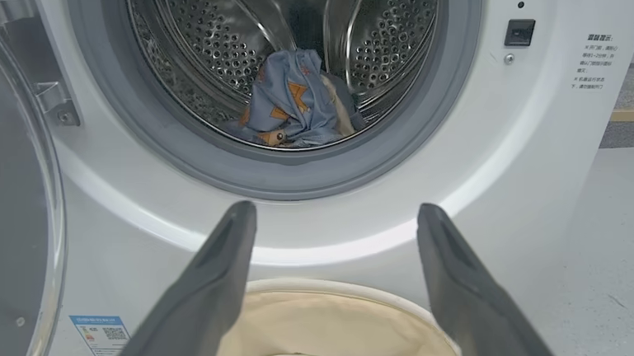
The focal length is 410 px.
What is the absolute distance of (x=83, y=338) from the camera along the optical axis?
543 millimetres

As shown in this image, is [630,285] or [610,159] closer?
[630,285]

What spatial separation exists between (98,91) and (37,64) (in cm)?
4.8

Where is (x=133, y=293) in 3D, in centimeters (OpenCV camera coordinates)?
(-20.9, 13.4, 48.2)

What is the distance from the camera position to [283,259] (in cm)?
45.2

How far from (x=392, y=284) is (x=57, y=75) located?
383mm

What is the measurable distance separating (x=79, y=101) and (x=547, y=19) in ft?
1.303

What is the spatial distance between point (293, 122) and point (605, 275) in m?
0.638

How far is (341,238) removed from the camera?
1.451ft

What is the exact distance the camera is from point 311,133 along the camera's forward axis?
479 millimetres

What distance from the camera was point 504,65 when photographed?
12.75 inches

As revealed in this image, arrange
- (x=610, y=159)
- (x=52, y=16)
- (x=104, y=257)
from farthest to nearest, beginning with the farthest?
(x=610, y=159) → (x=104, y=257) → (x=52, y=16)

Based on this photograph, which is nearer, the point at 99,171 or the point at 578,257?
the point at 99,171

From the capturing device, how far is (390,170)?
39.6 cm

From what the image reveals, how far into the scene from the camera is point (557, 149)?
34.9 cm

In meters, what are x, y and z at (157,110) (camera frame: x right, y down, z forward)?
(-0.149, -0.064, 0.392)

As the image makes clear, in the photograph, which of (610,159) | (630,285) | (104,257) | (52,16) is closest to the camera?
(52,16)

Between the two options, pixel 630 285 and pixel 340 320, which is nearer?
pixel 340 320

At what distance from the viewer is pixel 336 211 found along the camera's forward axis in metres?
0.426

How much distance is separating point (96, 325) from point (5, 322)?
27.5 cm

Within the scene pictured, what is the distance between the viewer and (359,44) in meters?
0.618

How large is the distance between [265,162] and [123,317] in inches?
10.52

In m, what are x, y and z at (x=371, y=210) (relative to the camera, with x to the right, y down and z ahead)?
(0.059, 0.035, 0.422)
